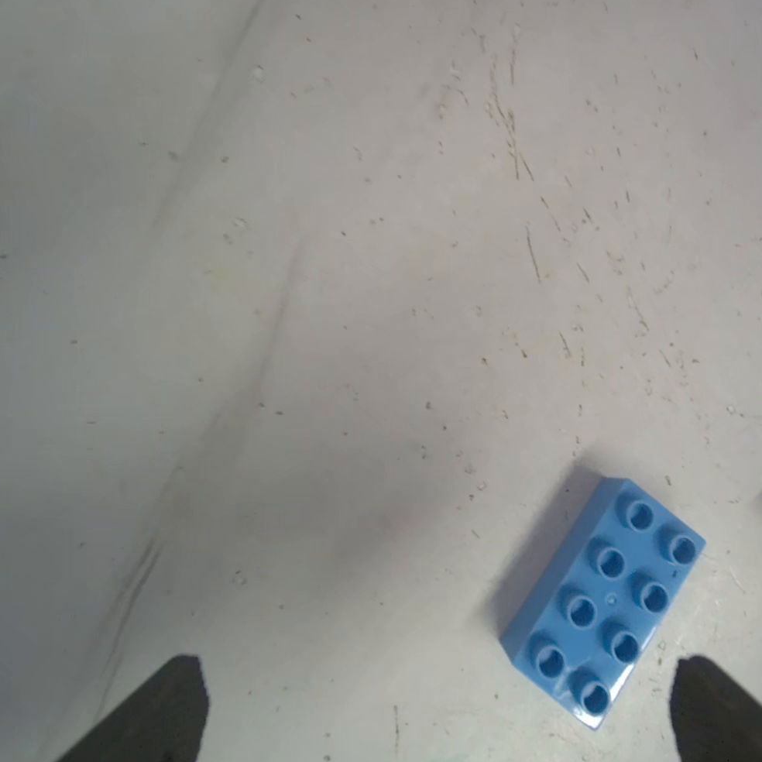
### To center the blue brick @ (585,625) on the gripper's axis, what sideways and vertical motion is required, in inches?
Move 1.6 inches right and 1.5 inches down.

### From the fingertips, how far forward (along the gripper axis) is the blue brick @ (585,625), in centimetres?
Roughly 4.6 centimetres.

